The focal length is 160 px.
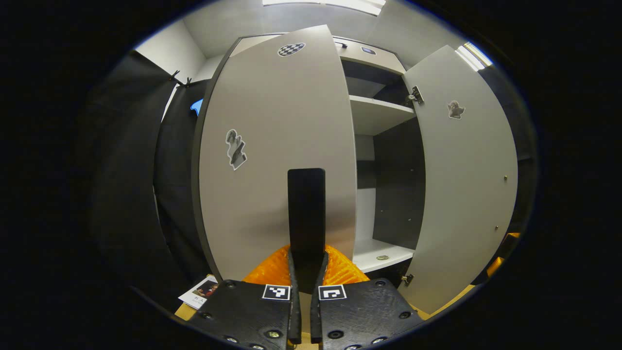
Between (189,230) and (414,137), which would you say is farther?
(189,230)

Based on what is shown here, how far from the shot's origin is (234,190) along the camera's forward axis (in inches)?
7.78

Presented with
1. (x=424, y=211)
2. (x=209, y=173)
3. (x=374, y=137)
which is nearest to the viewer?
(x=209, y=173)

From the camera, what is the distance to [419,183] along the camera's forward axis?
0.312m

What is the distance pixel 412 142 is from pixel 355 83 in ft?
0.843

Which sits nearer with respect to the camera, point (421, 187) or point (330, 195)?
point (330, 195)

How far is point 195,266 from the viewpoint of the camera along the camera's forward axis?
17.75 inches

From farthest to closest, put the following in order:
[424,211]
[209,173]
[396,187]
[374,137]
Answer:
1. [374,137]
2. [396,187]
3. [424,211]
4. [209,173]

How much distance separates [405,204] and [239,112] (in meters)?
0.452

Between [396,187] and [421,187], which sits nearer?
[421,187]

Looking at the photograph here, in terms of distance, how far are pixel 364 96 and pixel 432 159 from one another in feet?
1.157

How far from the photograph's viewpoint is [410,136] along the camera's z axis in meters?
0.329

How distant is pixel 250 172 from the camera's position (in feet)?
0.663

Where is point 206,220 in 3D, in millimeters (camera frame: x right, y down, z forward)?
(-155, 74, 186)

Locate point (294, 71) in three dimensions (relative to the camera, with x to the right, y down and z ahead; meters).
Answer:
(-0.027, -0.214, 0.217)

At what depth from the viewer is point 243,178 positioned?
20.0 cm

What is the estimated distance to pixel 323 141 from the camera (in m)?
0.218

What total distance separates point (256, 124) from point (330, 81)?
154mm

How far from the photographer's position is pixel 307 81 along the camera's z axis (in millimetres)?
219

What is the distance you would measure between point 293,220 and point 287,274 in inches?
1.84

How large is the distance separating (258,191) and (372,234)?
516 mm

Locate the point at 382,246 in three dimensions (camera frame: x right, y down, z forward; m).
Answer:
(0.232, 0.253, 0.412)

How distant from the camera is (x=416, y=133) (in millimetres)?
307
